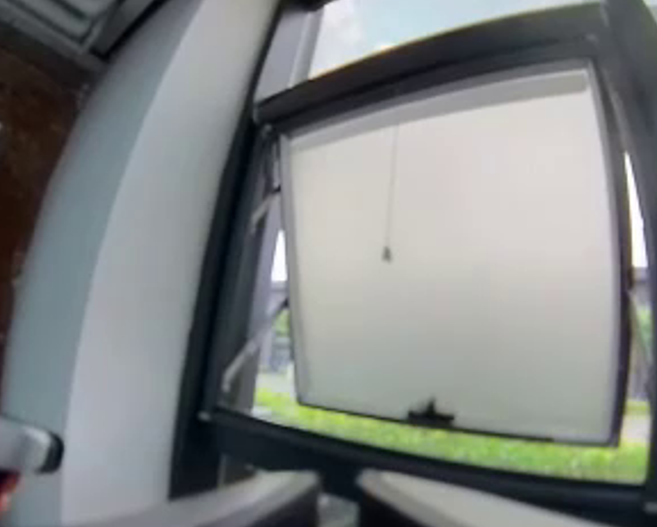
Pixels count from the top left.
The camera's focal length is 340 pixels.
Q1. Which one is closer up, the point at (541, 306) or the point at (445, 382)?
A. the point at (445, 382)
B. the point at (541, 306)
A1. B. the point at (541, 306)

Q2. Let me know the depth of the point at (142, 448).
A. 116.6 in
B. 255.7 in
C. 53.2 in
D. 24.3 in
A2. D. 24.3 in

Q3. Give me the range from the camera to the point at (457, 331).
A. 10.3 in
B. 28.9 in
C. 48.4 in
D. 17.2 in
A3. B. 28.9 in

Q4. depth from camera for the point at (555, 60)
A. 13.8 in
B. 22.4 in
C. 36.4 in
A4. B. 22.4 in

